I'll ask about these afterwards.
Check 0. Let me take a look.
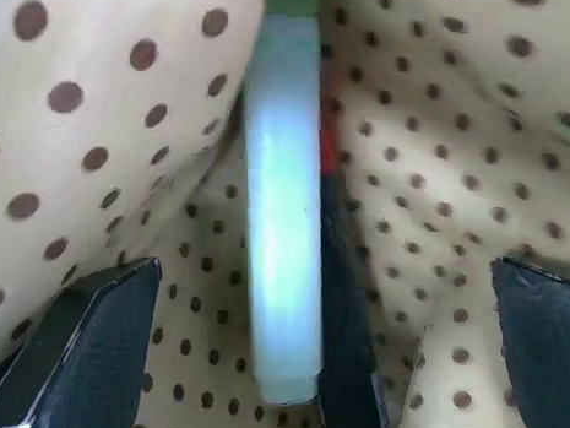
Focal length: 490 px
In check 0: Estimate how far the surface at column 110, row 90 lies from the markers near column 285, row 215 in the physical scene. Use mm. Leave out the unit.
45
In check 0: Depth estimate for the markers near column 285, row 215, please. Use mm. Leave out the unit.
100
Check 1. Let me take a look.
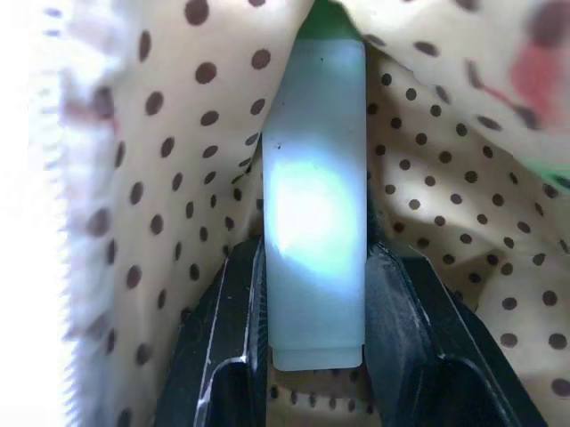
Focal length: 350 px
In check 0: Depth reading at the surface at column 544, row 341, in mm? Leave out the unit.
81
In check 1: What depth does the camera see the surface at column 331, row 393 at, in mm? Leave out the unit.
100
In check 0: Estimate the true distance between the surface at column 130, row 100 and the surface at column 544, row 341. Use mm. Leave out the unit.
77
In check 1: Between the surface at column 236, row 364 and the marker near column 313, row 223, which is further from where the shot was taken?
marker near column 313, row 223
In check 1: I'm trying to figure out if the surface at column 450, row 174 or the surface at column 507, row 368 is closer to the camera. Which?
surface at column 507, row 368
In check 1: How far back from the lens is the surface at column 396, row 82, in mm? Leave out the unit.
92
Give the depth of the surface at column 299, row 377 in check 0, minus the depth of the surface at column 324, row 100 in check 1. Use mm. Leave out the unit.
29
